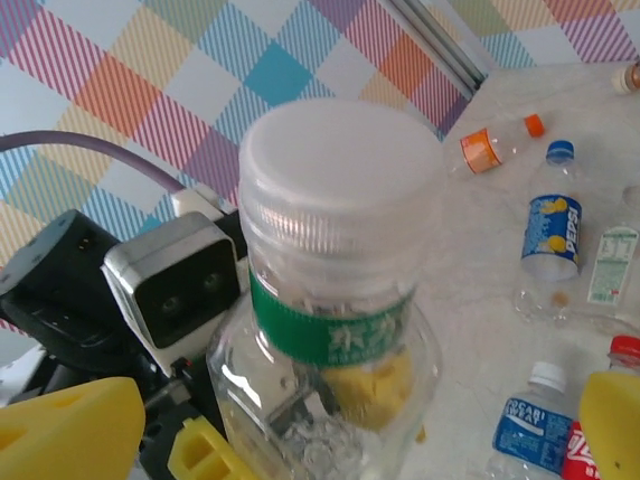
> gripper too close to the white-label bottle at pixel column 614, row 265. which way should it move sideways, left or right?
Left.
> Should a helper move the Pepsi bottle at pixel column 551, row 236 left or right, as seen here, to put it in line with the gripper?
Left.
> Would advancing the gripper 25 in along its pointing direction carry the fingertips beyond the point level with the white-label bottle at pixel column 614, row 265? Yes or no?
Yes.
